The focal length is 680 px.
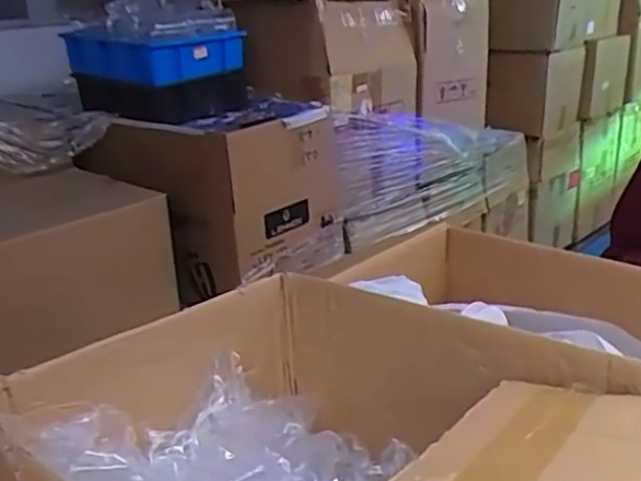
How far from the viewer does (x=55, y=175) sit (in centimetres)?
152.7

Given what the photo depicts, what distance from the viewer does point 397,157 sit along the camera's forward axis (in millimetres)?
1861

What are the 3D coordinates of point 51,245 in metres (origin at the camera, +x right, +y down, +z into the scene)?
(-0.528, 0.010, 1.336)

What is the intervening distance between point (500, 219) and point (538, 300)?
145.9cm

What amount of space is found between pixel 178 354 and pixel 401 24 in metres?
1.347

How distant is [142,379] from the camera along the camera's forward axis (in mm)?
696

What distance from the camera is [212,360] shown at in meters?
0.744

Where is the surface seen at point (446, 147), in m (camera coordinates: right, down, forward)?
(0.374, -0.277, 2.011)

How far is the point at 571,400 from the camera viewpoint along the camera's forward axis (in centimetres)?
56.3

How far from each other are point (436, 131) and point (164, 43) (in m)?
0.846

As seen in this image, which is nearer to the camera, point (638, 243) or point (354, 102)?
point (638, 243)

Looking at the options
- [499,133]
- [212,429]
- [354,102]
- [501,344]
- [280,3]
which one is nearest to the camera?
[501,344]

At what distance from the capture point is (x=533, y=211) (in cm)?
271.6

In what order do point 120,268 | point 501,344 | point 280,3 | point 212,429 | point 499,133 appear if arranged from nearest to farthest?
point 501,344 → point 212,429 → point 120,268 → point 280,3 → point 499,133

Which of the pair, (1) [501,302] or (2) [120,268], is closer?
(1) [501,302]

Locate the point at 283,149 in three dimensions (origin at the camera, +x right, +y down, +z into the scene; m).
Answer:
(-0.077, -0.192, 1.430)

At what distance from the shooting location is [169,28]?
1.507 m

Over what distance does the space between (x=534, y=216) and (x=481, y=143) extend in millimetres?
635

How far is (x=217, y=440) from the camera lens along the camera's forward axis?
0.718 meters

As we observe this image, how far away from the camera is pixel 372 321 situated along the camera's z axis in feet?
2.390

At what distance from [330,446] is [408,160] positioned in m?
1.251

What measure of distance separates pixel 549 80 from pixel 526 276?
5.177 feet

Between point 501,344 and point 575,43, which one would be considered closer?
point 501,344
